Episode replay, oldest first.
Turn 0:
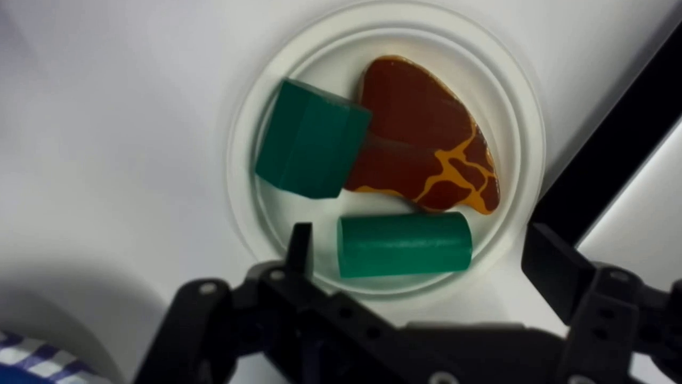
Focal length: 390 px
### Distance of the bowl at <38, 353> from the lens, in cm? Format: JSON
{"answer_cm": 16.2}

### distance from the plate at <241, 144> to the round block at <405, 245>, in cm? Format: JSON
{"answer_cm": 9.0}

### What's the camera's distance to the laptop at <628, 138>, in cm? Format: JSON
{"answer_cm": 18.9}

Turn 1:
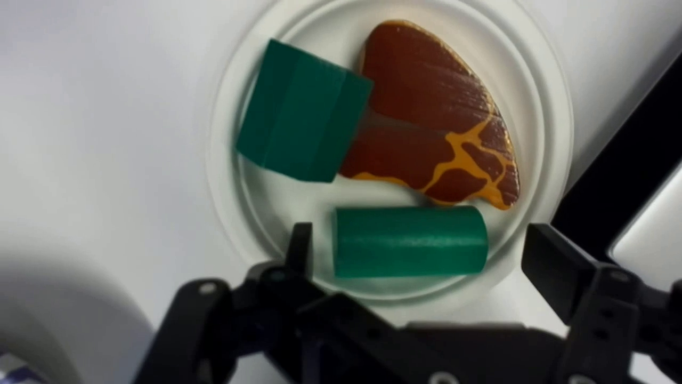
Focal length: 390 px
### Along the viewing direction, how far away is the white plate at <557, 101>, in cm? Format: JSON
{"answer_cm": 17.1}

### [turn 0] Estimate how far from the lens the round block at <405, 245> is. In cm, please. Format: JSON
{"answer_cm": 18.8}

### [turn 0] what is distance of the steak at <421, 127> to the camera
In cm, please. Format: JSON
{"answer_cm": 18.7}

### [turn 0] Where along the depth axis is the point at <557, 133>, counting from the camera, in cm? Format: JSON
{"answer_cm": 20.7}

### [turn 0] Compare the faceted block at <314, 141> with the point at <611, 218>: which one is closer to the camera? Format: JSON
{"answer": "faceted block at <314, 141>"}

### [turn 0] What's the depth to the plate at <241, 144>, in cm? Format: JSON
{"answer_cm": 17.9}

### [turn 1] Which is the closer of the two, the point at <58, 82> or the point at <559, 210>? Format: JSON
{"answer": "point at <58, 82>"}

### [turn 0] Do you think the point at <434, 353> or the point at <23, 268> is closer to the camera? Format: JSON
{"answer": "point at <434, 353>"}

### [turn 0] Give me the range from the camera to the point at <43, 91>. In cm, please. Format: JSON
{"answer_cm": 16.7}

